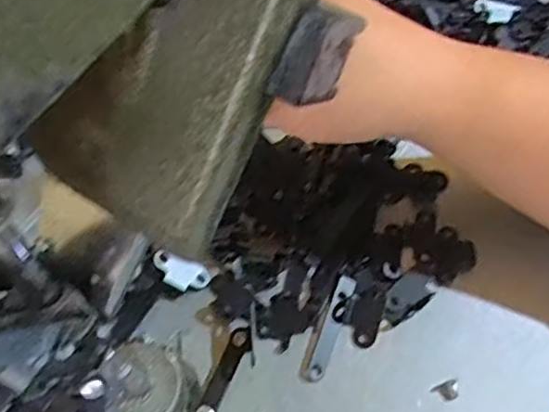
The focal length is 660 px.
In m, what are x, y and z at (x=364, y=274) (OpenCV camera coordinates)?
(0.043, 0.033, 0.317)

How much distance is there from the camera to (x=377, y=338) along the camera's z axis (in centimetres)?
30.6

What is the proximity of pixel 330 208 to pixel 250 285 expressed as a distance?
54mm

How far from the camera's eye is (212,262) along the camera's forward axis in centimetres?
32.3

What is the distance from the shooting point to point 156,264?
1.028 feet

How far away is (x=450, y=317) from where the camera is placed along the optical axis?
0.308 meters

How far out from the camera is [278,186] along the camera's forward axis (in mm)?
336

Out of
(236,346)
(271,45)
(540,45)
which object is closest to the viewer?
(271,45)

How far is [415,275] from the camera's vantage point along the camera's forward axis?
31.8 cm

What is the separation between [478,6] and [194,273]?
0.228 metres

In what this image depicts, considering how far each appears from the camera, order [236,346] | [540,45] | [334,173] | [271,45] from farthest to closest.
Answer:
[540,45], [334,173], [236,346], [271,45]

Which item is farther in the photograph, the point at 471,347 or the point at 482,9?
the point at 482,9

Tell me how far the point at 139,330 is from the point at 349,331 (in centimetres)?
9.8

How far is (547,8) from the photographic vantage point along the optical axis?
393mm

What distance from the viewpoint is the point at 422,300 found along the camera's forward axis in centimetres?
31.1

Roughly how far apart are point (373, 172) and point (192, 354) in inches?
5.07

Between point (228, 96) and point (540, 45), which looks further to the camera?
point (540, 45)

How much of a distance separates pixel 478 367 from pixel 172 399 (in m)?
0.136

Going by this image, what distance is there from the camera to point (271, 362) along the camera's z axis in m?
0.302

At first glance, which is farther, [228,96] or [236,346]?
[236,346]

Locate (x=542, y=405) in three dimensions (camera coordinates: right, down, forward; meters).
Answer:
(0.116, 0.086, 0.290)

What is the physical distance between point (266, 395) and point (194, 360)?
0.037 metres

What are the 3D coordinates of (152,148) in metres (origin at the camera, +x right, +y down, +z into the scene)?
(-0.029, -0.013, 0.155)
